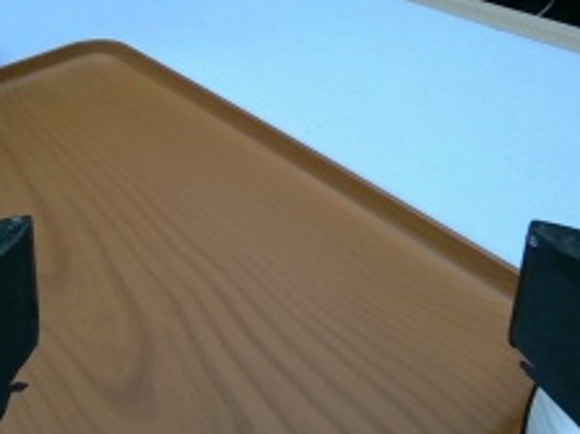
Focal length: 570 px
<question>Which has more distance from the camera: the spot at (399,414) or the spot at (19,318)? Return JSON.</question>
<answer>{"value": "spot at (399,414)"}</answer>
<question>Work out how far the spot at (157,172) is from the camera's viewpoint. Give it in centimetres. Return JSON.</question>
<answer>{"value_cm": 30.4}</answer>
<question>Estimate depth: the spot at (550,367). Give it in centimetres. Return JSON.</question>
<answer>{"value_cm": 9.3}</answer>
<question>In this picture, how far from the camera is the spot at (50,380)? Give it in centimetres. Return JSON.</question>
<answer>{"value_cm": 20.5}</answer>
<question>In the actual world, the spot at (550,367) is how far from the spot at (50,380)? Give it in centimetres. Return JSON.</question>
<answer>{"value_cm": 17.6}</answer>
<question>Identify the one closer to the camera: the spot at (498,27) or the spot at (391,113). Return JSON.</question>
<answer>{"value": "spot at (391,113)"}</answer>
